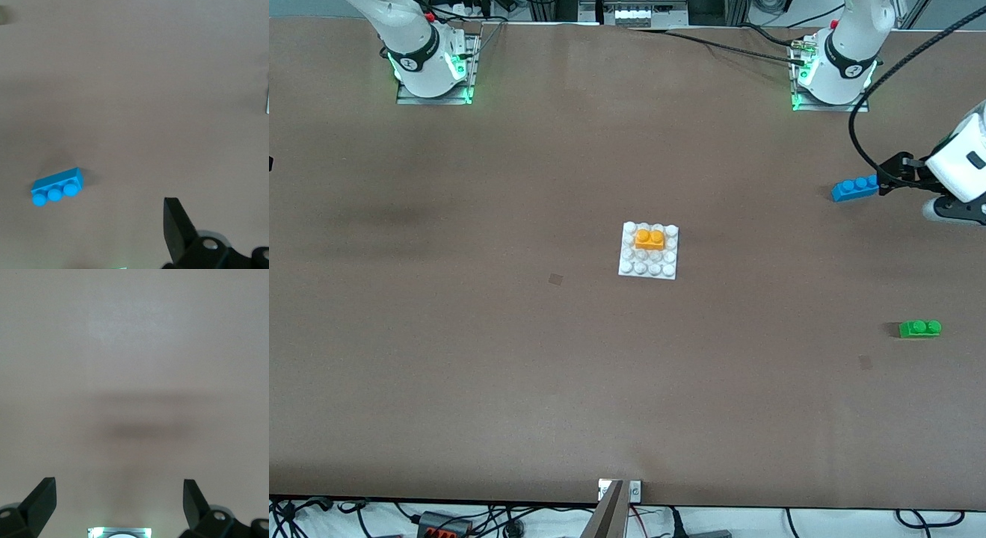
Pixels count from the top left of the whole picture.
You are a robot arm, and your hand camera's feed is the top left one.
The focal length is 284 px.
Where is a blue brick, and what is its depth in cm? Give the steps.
Location: (57, 186)
Opposite edges: (32, 195), (83, 178)
Apparent size = √((83 - 32)² + (195 - 178)²) = 54 px
True size ≈ 10.2 cm
Distance = focal length × true size / apparent size = 284 × 10.2 / 54 = 53.6 cm
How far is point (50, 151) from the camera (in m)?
0.560
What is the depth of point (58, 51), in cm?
51.0
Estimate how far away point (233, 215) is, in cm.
59.9
